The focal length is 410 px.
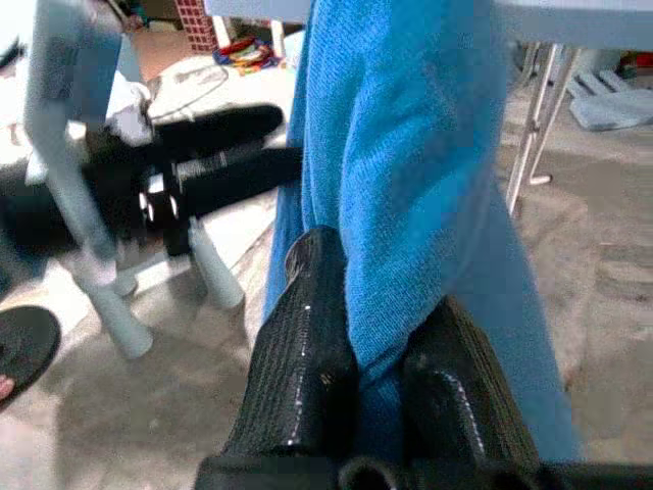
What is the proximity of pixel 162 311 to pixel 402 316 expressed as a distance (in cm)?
114.3

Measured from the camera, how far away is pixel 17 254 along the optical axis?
0.553ft

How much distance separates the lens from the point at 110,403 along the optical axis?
0.937 m

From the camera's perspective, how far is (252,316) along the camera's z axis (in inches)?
41.60

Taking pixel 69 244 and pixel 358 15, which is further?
pixel 69 244

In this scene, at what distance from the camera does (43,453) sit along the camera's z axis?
878 mm

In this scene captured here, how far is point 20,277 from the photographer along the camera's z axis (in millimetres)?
175

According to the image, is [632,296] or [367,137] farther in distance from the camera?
[632,296]

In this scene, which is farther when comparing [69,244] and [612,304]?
[612,304]

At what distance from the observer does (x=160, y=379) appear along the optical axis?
0.966 meters

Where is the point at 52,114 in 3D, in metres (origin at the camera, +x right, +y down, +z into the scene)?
(-0.095, -0.043, 0.144)

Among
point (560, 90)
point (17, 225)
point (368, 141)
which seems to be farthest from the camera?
point (560, 90)

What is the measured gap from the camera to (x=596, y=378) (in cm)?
87.1

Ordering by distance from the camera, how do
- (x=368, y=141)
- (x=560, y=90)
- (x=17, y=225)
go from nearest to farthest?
(x=368, y=141) → (x=17, y=225) → (x=560, y=90)

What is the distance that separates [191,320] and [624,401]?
991 mm

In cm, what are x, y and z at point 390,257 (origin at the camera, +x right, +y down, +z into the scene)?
(0.9, 0.3, 6.1)

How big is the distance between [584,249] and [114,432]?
122.3 cm

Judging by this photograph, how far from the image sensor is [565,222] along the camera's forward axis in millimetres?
1170

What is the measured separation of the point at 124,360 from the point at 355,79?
110.6 centimetres

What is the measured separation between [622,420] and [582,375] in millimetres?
100

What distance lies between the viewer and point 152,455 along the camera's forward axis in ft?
2.803

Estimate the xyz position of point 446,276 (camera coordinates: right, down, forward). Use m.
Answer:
(0.018, 0.006, 0.063)
